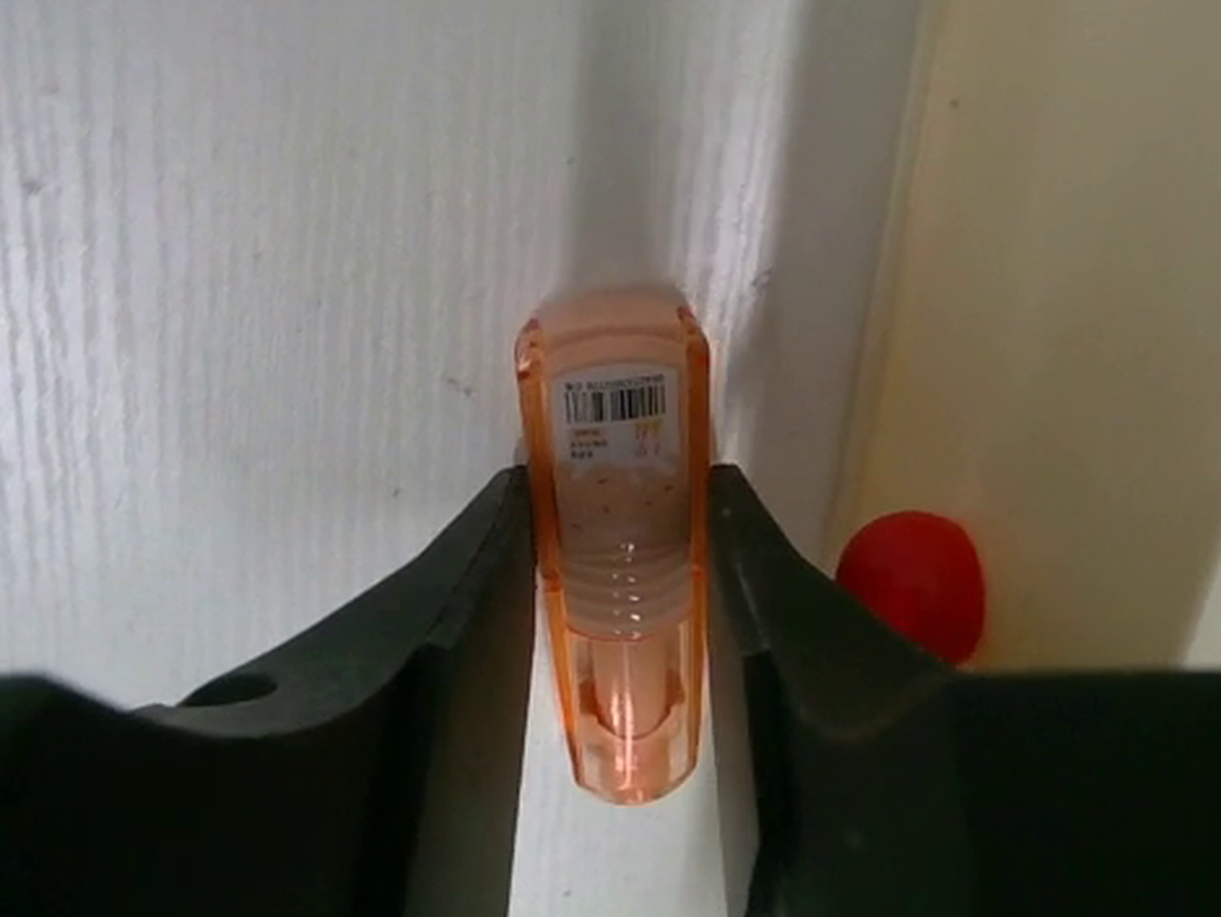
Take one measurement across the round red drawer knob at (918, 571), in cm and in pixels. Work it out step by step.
True size ≈ 1.8 cm
Opposite edges: (857, 532), (986, 615)
Size in the image = sqrt((986 - 857)^2 + (615 - 532)^2) = 153 px
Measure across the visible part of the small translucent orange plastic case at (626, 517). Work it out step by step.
True size ≈ 7.8 cm
Opposite edges: (605, 288), (654, 800)
Size in the image = sqrt((654 - 605)^2 + (800 - 288)^2) = 514 px
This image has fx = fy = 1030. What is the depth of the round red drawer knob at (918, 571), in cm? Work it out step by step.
Depth = focal length * true size / size in the image = 1030 * 1.8 / 153 = 12.1 cm
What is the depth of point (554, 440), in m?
0.13
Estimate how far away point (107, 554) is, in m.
0.15
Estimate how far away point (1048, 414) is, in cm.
10.9
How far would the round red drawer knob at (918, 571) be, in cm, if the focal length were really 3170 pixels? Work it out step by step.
Depth = focal length * true size / size in the image = 3170 * 1.8 / 153 = 37.3 cm
